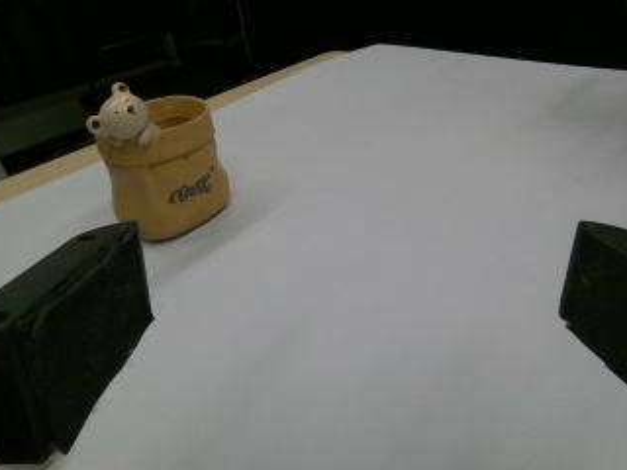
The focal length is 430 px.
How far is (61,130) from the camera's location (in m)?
1.52

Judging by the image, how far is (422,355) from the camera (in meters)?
0.21

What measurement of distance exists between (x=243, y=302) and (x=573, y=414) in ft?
0.56

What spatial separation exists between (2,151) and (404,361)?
5.409 ft

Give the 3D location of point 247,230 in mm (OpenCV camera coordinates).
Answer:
(-47, -4, 305)

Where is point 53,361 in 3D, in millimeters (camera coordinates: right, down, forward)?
(-38, 19, 64)

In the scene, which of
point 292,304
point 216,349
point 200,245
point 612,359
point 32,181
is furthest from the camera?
point 32,181

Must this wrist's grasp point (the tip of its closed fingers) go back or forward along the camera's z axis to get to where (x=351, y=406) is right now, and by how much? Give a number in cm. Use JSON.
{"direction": "forward", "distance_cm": 7.9}

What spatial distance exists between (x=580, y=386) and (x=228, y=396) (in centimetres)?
16.1

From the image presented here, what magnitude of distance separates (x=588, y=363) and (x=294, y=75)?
1.648 ft

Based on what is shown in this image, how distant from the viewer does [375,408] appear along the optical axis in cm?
18.8

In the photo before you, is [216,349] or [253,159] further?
[253,159]

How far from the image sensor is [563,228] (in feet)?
0.91

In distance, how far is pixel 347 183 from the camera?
0.35 m

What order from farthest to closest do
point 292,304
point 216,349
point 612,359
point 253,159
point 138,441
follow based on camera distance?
point 253,159, point 292,304, point 216,349, point 138,441, point 612,359

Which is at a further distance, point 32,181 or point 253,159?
point 32,181

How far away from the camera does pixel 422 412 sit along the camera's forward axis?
184mm

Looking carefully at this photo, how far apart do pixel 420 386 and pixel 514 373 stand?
45mm

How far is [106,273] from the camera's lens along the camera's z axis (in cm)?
7.8

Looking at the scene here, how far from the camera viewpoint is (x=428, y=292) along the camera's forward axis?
9.49 inches

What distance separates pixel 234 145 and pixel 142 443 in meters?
0.30

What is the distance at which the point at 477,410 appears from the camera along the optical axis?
18.3 centimetres

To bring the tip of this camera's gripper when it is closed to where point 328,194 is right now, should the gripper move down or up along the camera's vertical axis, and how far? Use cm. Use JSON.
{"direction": "up", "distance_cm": 3.4}

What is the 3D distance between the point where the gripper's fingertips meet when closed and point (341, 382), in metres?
0.11

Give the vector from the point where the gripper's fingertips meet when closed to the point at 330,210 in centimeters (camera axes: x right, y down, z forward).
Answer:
(-0.1, -2.0, 20.5)

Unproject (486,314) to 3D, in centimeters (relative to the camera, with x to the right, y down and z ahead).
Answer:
(9.3, 4.2, 22.4)

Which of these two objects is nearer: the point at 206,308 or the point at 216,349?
the point at 216,349
